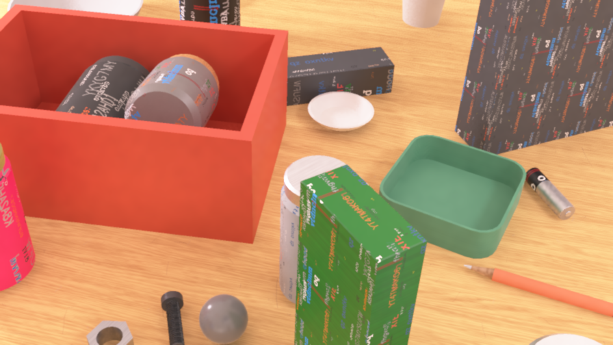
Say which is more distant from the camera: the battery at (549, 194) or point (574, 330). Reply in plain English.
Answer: The battery at (549, 194) is further away.
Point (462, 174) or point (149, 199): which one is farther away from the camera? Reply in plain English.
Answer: That's point (462, 174).
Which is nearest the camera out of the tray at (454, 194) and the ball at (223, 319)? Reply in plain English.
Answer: The ball is nearer.
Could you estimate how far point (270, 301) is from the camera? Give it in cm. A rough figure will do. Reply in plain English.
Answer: About 64 centimeters from the camera.
